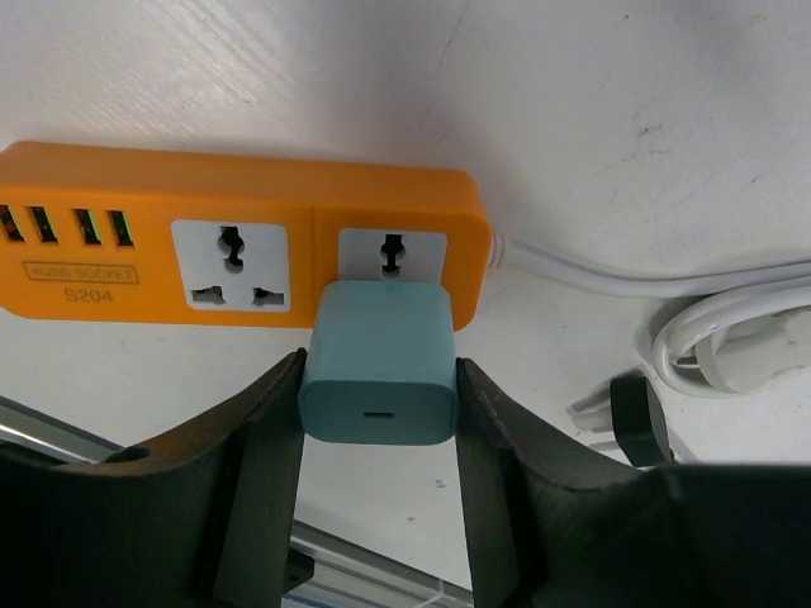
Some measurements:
What's the grasp width for the teal charger, in metres? No need to be exact.
0.04 m
If I drew a straight line from the orange power strip at <117, 234> to the teal charger at <378, 385>, how long would it be, in metres? No need to be exact.
0.09 m
Can you tell how far the orange power strip is from the camera, in metres? No need to be exact.
0.15 m
What is the depth value of the teal charger, in metres? No need to be exact.
0.12 m
